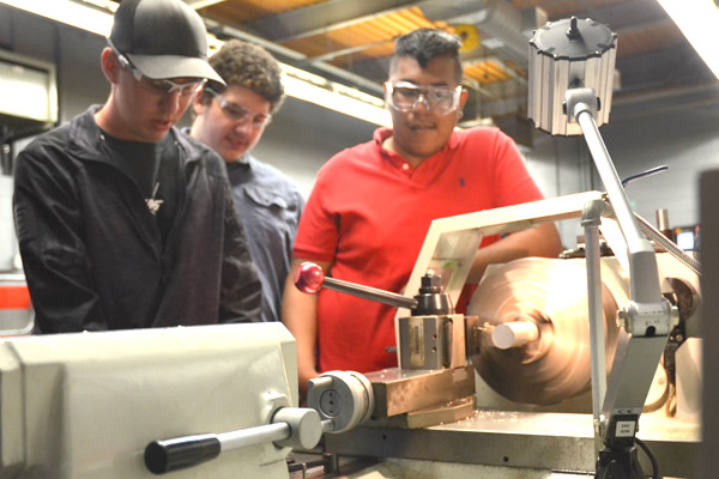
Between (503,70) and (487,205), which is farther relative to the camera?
(503,70)

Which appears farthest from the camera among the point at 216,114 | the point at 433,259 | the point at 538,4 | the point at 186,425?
the point at 538,4

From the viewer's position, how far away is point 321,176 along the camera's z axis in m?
1.84

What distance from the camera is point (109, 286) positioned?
156cm

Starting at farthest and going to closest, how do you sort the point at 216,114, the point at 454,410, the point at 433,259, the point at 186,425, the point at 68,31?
the point at 68,31 > the point at 216,114 > the point at 433,259 > the point at 454,410 > the point at 186,425

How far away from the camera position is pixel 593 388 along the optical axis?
893mm

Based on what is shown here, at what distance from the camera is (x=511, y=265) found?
4.66 feet

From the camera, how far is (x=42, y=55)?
4.26m

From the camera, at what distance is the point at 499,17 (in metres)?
4.99

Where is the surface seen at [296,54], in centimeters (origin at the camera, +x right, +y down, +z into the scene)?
(-52, -153, 588)

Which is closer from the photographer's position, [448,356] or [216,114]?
[448,356]

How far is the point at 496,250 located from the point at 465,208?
199 millimetres

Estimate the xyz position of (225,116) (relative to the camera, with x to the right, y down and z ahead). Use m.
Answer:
(-0.41, -0.38, 2.18)

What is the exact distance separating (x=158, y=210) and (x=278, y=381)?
1.00 metres

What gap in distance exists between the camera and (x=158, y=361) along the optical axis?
67 cm

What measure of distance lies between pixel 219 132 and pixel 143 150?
21.0 inches

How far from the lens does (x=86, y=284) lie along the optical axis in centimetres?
152

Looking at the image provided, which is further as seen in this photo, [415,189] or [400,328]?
[415,189]

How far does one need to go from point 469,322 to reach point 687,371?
38 centimetres

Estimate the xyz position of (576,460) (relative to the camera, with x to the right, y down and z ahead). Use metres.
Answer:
(0.31, 0.32, 1.01)

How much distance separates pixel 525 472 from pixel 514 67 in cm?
587

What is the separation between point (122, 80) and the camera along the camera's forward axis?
5.23 feet

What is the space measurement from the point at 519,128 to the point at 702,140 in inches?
71.2
